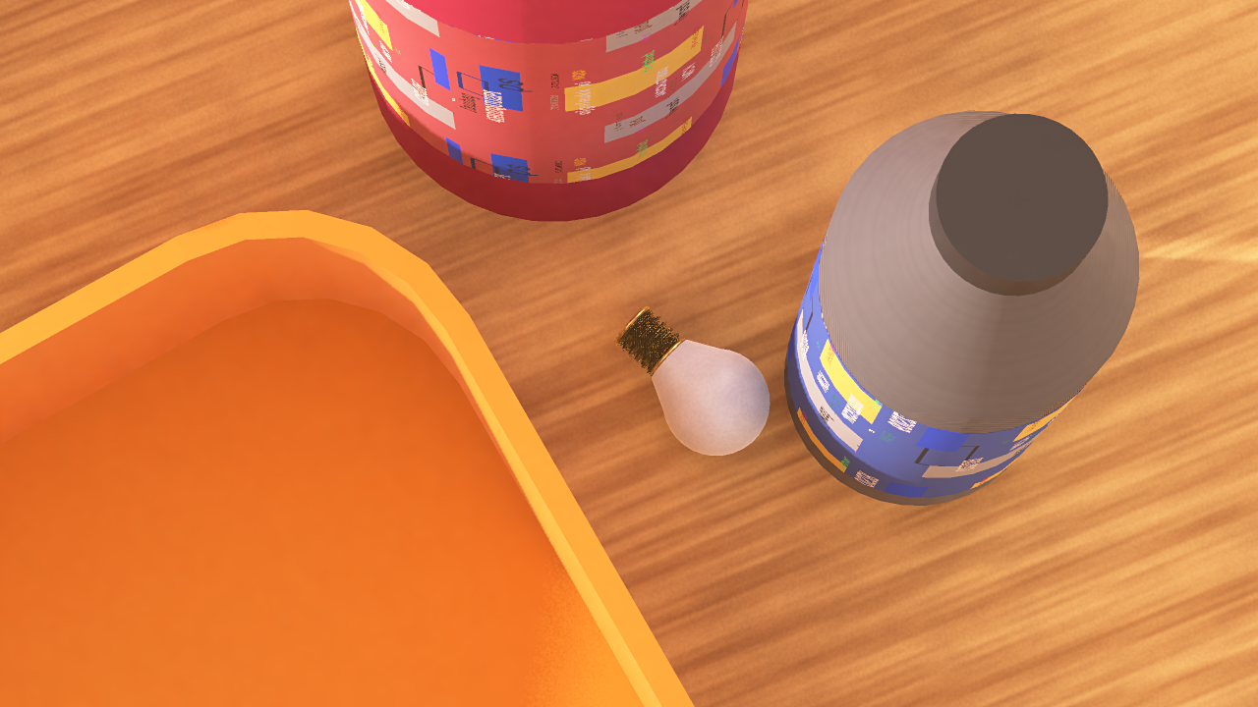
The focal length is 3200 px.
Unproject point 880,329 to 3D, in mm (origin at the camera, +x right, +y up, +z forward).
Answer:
(47, 5, 600)

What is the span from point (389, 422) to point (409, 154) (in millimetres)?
64

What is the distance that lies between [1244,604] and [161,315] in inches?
10.02

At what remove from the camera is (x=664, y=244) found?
747 mm

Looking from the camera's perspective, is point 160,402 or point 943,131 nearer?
point 943,131

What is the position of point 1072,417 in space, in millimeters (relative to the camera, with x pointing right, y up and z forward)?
(103, -15, 741)

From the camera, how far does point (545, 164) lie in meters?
0.690

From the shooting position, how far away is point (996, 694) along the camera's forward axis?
2.394ft

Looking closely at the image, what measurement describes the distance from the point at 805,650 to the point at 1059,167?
0.204 meters

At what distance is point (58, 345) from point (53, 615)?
78 millimetres

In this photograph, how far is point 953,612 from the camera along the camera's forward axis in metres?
0.733

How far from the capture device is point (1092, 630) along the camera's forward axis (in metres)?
0.732

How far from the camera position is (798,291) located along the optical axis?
2.445 feet

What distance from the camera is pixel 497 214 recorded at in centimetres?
74.8

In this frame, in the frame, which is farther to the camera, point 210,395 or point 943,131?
point 210,395

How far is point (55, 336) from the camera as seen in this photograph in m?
0.671
